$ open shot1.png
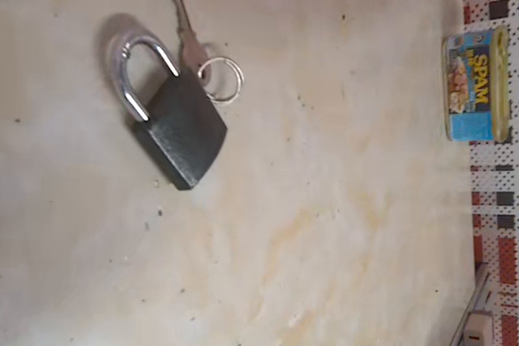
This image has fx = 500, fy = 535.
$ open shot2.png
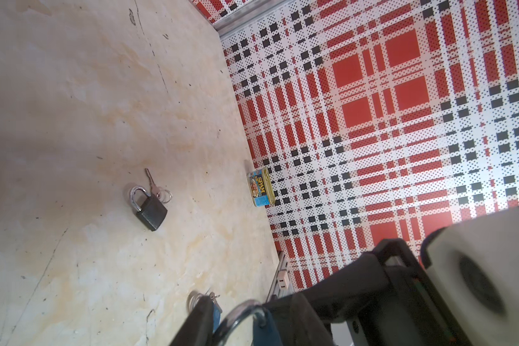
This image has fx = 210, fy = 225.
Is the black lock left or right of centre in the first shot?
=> left
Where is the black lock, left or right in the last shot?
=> left
